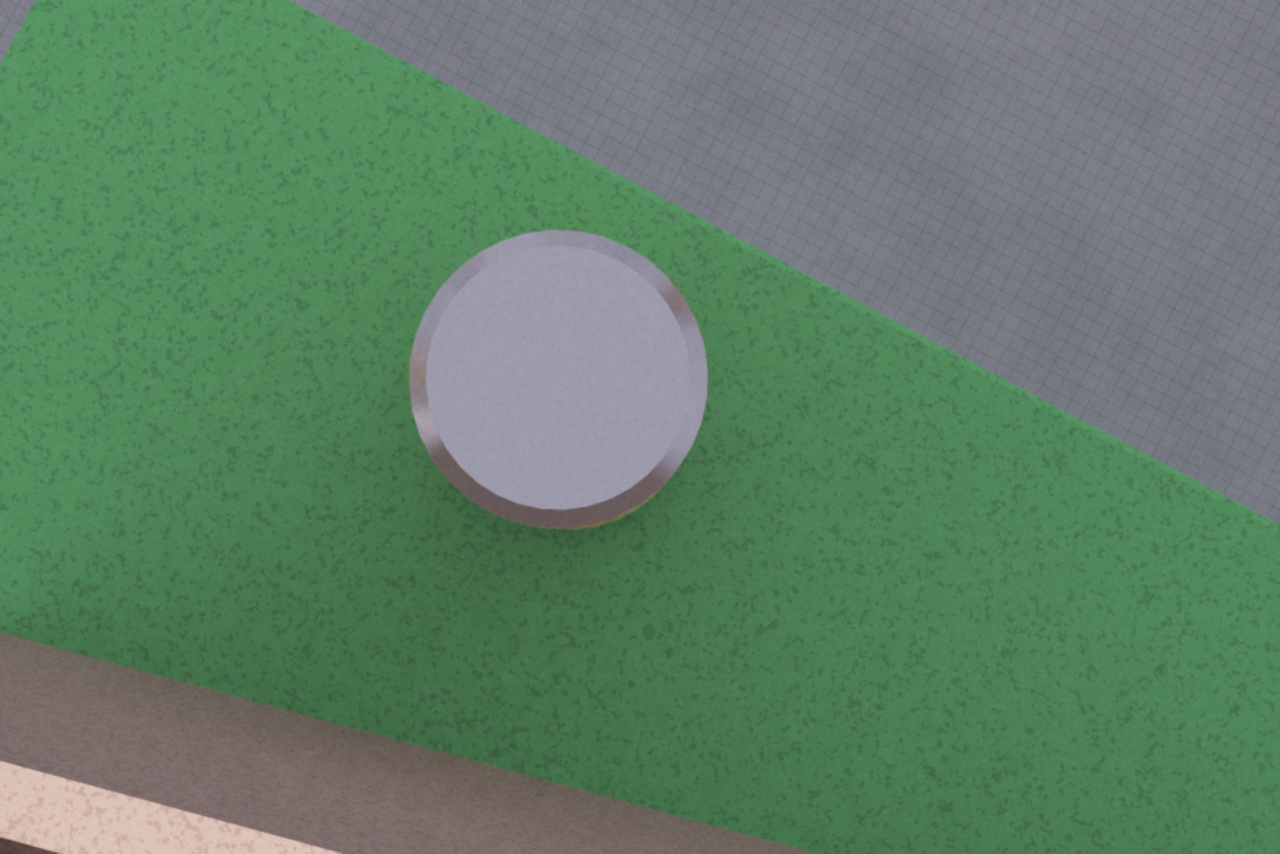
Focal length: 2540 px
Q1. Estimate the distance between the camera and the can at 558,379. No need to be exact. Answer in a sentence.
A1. Relative to the camera, the can at 558,379 sits at a depth of 556 millimetres.

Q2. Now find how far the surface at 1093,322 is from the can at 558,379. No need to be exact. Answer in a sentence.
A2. The estimated distance from the surface at 1093,322 to the can at 558,379 is 818 millimetres.

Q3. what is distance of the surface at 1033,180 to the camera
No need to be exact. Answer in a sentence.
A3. Along the camera's viewing axis, the surface at 1033,180 is 1335 millimetres out.

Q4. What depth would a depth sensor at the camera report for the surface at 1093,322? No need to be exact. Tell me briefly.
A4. The surface at 1093,322 sits 1332 millimetres from the camera.

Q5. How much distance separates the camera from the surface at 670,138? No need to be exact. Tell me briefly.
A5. The surface at 670,138 sits 1334 millimetres from the camera.

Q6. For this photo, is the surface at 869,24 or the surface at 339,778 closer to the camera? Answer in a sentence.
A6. Of the two, the surface at 869,24 and the surface at 339,778, the one nearest the camera is the surface at 339,778.

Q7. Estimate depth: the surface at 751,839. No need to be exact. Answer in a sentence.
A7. The range from the camera to the surface at 751,839 is 665 millimetres.

